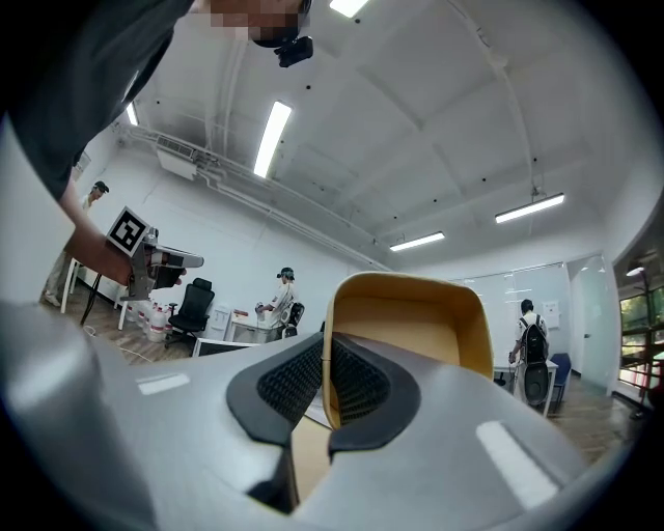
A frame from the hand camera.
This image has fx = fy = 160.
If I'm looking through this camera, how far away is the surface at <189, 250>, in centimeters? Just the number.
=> 245.1
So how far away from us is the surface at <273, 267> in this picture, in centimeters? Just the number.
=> 336.3
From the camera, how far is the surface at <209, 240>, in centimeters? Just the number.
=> 270.1
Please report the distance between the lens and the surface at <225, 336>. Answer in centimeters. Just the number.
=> 244.7
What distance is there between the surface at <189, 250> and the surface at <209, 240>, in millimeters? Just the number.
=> 447
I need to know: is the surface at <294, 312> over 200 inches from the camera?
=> No
